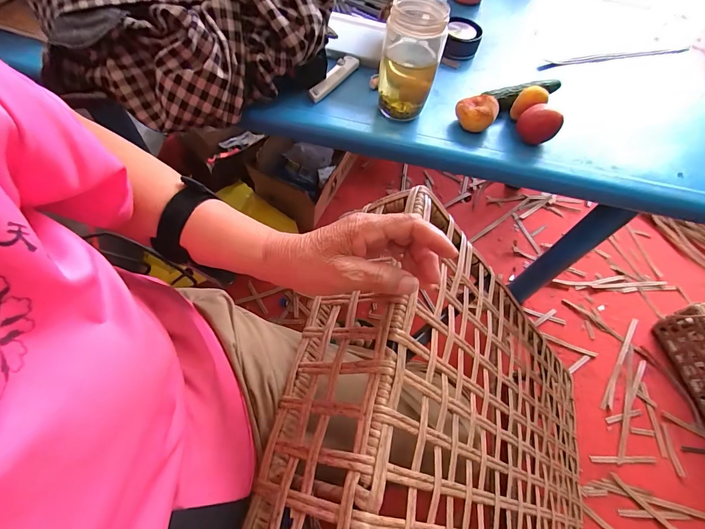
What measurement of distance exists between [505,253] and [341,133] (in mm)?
688

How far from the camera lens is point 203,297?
0.406 m

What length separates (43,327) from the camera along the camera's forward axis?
0.531 ft

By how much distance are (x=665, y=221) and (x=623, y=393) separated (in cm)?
59.6

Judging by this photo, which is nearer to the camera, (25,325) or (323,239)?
(25,325)

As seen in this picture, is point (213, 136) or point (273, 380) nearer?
point (273, 380)

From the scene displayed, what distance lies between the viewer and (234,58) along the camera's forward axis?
0.419 metres

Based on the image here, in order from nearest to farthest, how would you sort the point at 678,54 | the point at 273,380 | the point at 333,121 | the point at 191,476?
the point at 191,476 < the point at 273,380 < the point at 333,121 < the point at 678,54

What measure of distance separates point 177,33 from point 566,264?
775 mm

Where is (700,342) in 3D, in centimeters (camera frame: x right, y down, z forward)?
(83.3, 18.7, 86.2)

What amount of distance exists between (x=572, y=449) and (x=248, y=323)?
0.657 m

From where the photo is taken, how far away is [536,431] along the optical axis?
53.5 cm

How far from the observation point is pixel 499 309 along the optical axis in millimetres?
511

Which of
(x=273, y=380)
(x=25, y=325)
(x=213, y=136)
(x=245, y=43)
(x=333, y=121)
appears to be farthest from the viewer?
(x=213, y=136)

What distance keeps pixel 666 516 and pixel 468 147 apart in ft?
2.781

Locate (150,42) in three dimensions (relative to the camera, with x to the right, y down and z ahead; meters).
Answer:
(-0.229, -0.251, 0.408)

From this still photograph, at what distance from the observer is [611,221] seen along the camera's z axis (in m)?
0.658

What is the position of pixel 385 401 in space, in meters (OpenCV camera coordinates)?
(0.027, 0.112, 0.293)

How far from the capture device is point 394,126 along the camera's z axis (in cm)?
51.6

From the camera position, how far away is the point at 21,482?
141 mm

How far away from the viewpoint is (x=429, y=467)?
12.38 inches

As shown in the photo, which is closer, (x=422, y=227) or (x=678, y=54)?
(x=422, y=227)

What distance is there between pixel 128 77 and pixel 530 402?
2.229 ft
